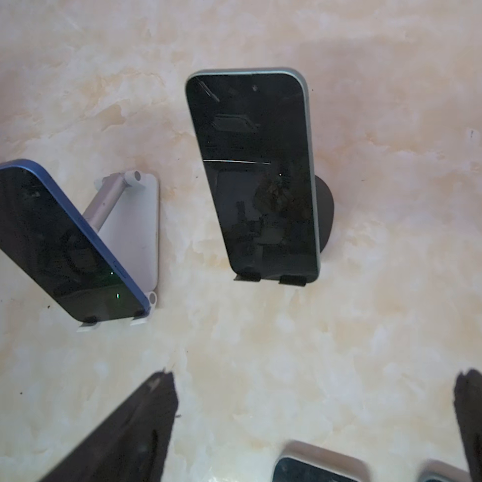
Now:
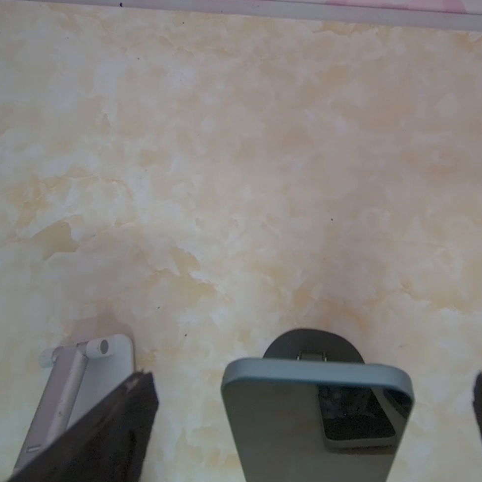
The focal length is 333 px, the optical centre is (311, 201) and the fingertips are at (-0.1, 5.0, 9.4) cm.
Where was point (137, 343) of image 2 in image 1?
[162, 182]
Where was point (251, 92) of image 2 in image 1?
[255, 2]
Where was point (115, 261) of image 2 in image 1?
[149, 128]
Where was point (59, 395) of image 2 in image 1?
[104, 196]
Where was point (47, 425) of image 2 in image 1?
[95, 210]
